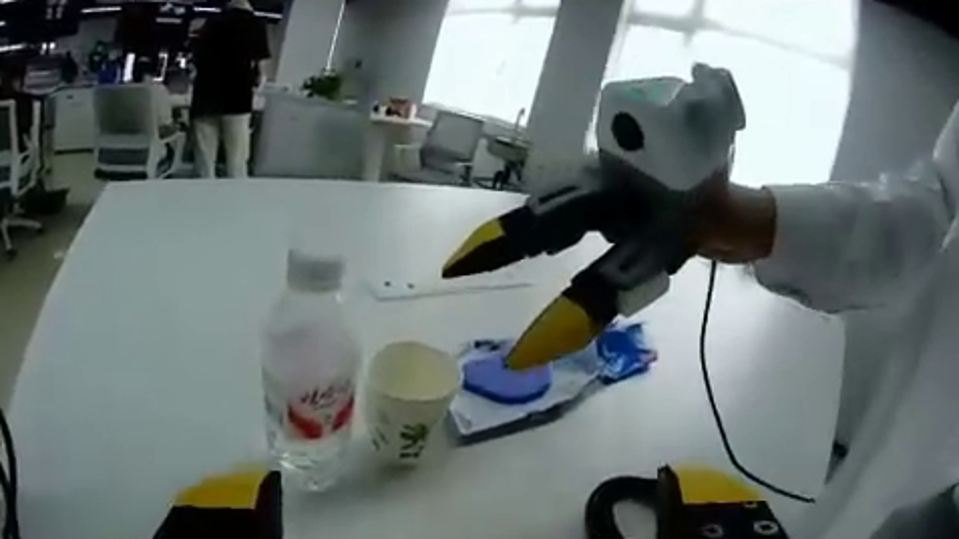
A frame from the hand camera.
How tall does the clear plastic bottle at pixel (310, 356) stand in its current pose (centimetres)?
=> 17.0
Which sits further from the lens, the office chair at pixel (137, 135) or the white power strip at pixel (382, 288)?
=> office chair
